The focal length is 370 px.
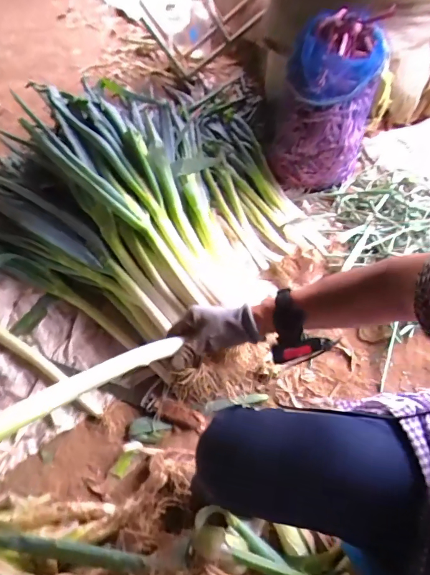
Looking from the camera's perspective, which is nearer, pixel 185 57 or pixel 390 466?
pixel 390 466

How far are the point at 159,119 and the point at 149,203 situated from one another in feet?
1.281

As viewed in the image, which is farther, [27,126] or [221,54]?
[221,54]

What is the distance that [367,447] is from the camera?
0.409 m

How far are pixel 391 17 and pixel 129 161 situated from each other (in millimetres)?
720

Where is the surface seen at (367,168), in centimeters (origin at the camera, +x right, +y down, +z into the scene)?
(48.2, -37.4, 118.7)

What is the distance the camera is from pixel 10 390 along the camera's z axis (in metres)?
0.871

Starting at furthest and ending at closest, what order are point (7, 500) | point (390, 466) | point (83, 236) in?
point (83, 236), point (7, 500), point (390, 466)

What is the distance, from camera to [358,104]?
3.281 ft

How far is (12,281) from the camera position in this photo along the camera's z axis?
3.519ft

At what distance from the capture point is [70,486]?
0.758 metres

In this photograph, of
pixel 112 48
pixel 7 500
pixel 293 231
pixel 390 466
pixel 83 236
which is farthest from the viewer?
pixel 112 48

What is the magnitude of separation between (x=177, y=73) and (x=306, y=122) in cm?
82.1

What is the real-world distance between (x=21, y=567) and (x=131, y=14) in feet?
8.555

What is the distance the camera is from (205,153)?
48.83 inches

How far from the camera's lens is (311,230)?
3.443 feet

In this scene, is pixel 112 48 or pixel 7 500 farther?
pixel 112 48

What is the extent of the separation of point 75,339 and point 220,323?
1.907 feet

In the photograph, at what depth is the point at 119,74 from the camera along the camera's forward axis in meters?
1.700

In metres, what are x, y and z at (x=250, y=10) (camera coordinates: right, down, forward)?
(0.151, -1.173, 1.599)

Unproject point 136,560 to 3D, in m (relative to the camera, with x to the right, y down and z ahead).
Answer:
(-0.131, 0.453, 0.596)

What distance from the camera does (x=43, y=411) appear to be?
37.5cm

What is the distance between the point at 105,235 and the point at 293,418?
69.8 centimetres
